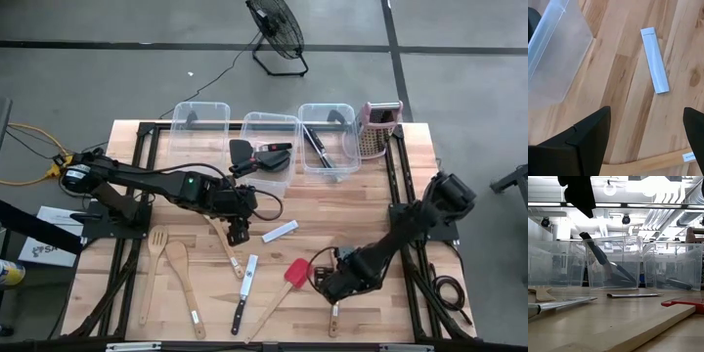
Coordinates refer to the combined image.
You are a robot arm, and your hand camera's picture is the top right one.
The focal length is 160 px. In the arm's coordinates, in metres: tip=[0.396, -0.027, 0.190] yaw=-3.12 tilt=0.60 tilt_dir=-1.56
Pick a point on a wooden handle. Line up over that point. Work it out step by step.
Wooden handle: at (662, 160)
Going straight down, the gripper lands at: (639, 125)
Offset right in the picture ≈ 0.038 m
Offset up in the picture ≈ -0.059 m
Picture right, in the arm's axes = (cos(yaw), sin(yaw)) = (cos(-3.12), sin(-3.12)) = (-1.000, -0.022)
Picture up, in the arm's axes = (-sin(yaw), cos(yaw)) = (0.022, -1.000)
Move = offset right · picture right + offset up · picture up = 0.038 · (-1.000, -0.022) + (-0.059) · (0.022, -1.000) = (-0.039, 0.058) m
Target = tip + move = (0.396, -0.027) + (-0.039, 0.058) = (0.357, 0.031) m
Length of the move = √((-0.039)² + 0.058²) = 0.070 m
Lined up already (within 0.02 m)? 0.070 ≥ 0.02, so no
